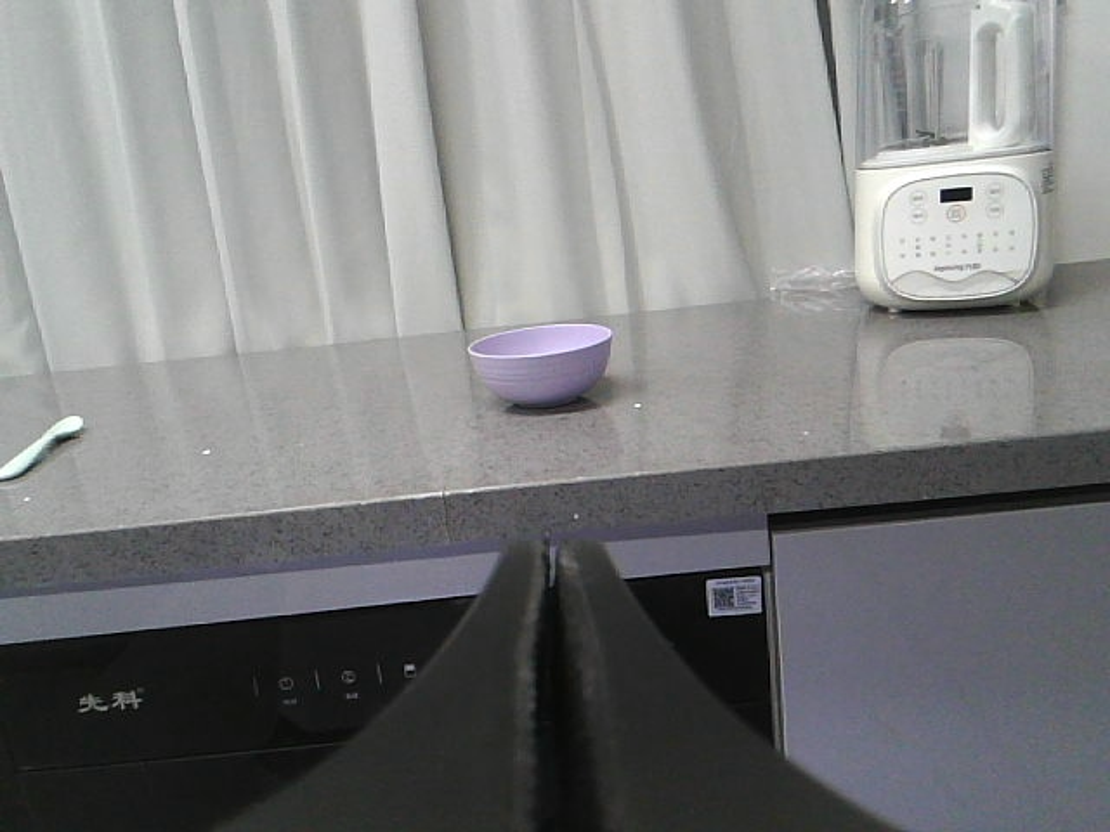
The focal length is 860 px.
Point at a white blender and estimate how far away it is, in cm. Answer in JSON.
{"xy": [954, 156], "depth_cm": 95.0}
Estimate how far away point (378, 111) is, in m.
1.145
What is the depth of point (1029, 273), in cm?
91.2
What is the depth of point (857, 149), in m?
1.129
